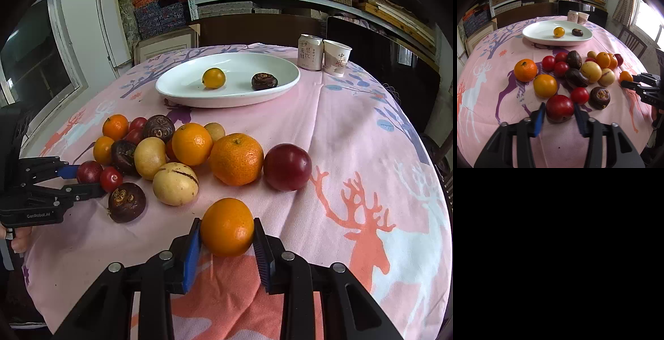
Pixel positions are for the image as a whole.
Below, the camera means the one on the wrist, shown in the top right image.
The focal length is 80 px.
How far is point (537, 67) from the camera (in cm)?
17.0
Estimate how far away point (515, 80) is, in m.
0.149
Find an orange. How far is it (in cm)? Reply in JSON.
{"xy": [625, 76], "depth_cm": 14.0}
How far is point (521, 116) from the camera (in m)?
0.113
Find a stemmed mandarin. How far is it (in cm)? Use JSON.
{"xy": [525, 70], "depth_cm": 12.3}
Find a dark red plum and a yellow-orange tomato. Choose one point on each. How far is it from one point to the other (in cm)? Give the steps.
Dark red plum: pixel (559, 108), depth ≈ 9.3 cm
Yellow-orange tomato: pixel (545, 86), depth ≈ 11.2 cm
Offset in the image plane ≈ 3.4 cm
Depth offset = 11.2 - 9.3 = 1.9 cm
Distance = √(offset in the image plane² + depth offset²) = √(3.4² + 1.9²) = 3.9 cm
